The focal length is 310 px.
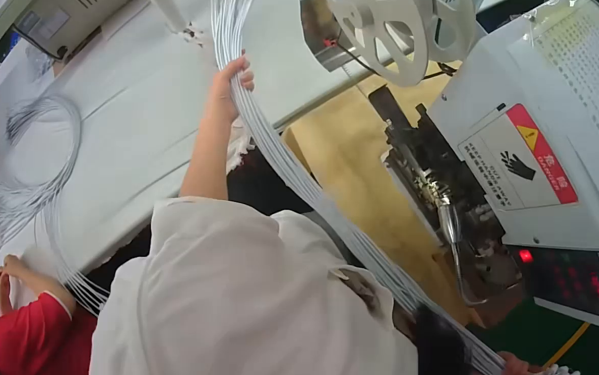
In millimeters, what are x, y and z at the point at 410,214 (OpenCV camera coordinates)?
(228, 58, 613)

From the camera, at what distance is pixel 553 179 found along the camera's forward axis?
0.188 metres

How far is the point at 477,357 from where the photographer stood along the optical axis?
1.206ft

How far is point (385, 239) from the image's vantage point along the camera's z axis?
0.624 m

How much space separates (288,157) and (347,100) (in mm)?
235

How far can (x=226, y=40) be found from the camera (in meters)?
0.504

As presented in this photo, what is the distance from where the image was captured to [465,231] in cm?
48.4

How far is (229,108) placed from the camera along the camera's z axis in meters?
0.487

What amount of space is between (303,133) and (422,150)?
27.4 cm

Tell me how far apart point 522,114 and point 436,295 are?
52.6 cm

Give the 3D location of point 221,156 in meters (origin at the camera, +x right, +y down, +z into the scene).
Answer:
(-0.117, -0.045, 0.454)

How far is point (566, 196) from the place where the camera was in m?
0.180

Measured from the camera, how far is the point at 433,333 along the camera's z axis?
1.107ft

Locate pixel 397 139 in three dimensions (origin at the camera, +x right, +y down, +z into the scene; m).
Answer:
(0.173, -0.084, 0.527)

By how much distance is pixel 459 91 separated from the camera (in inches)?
9.95
